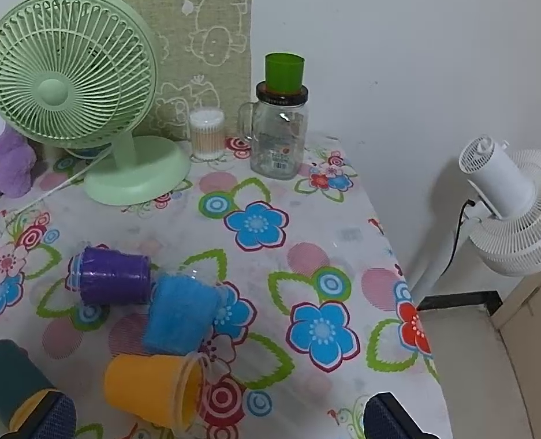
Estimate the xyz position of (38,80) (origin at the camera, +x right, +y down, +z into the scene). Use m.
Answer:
(-0.235, -0.165, 0.302)

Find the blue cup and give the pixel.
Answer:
(182, 312)

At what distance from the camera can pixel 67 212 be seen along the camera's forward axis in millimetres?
482

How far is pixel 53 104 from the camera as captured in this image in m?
0.326

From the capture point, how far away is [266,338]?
14.03 inches

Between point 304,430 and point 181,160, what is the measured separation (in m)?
0.431

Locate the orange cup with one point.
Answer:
(152, 389)

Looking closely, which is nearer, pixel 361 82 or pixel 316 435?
pixel 316 435

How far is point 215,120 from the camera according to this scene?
545mm

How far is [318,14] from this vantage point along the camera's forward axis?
0.515 meters

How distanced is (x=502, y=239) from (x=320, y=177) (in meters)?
0.399

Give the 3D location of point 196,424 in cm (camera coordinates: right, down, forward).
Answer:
(-6.5, 18.8, 28.2)

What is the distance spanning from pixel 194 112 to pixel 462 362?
48.68 inches

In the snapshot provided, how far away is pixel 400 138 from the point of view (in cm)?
70.7

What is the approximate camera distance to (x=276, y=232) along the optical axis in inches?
18.47

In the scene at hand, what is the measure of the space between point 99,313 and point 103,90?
250 millimetres

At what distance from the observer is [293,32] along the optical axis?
0.534 meters

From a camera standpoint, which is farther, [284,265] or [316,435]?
[284,265]

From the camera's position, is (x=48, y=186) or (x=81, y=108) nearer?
(x=81, y=108)
